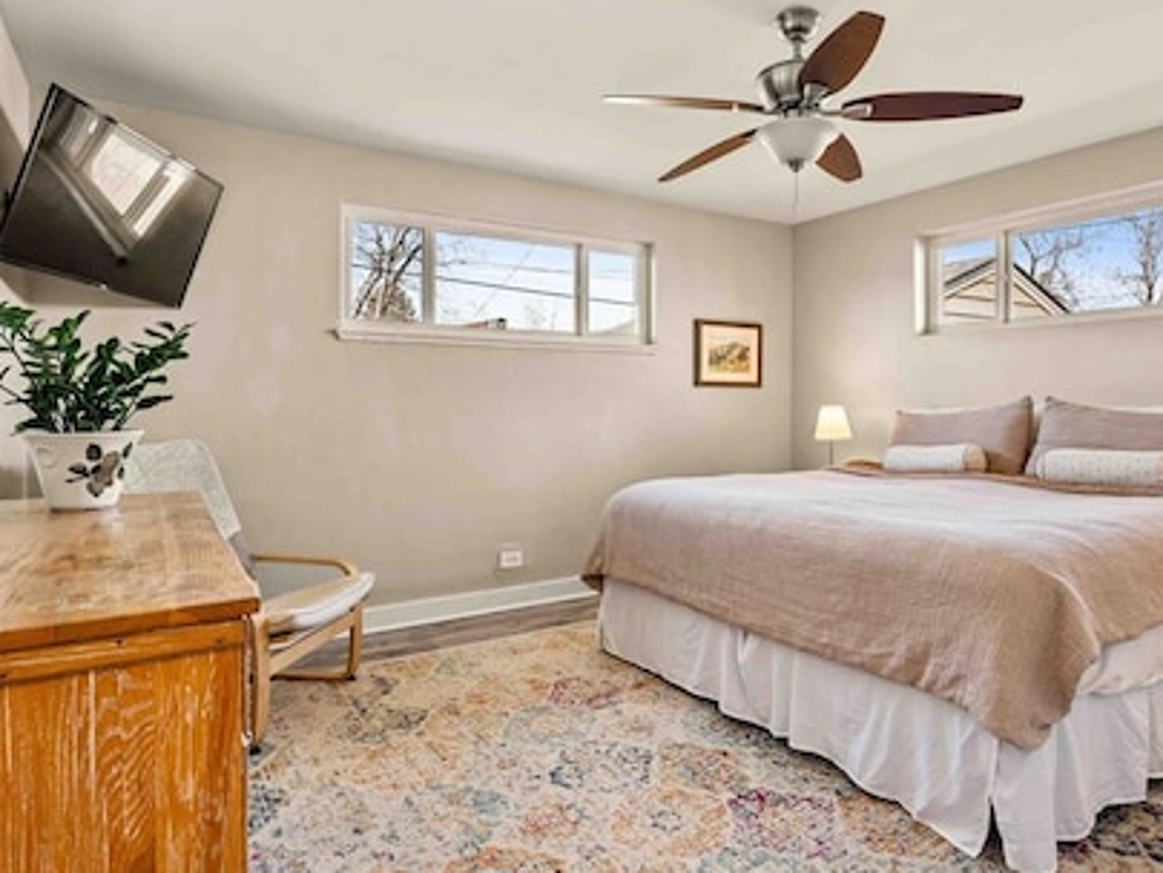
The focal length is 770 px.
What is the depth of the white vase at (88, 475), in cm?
152.5
